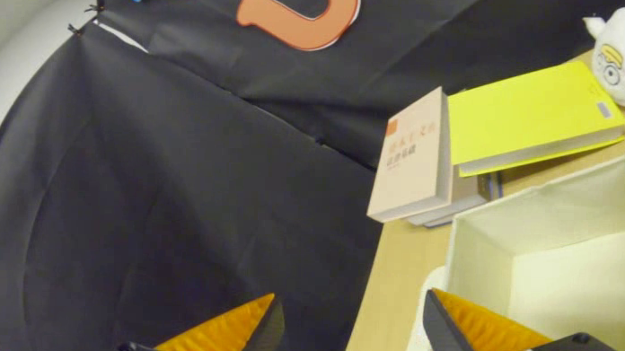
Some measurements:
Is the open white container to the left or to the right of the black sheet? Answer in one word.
Right
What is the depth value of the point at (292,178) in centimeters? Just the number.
84.3
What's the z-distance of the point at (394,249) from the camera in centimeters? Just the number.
58.0
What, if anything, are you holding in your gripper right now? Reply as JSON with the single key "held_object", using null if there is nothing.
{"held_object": null}
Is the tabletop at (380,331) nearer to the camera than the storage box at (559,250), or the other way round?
storage box
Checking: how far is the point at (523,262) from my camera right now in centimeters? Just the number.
29.0
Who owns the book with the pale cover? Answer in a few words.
Can't tell from the photo.
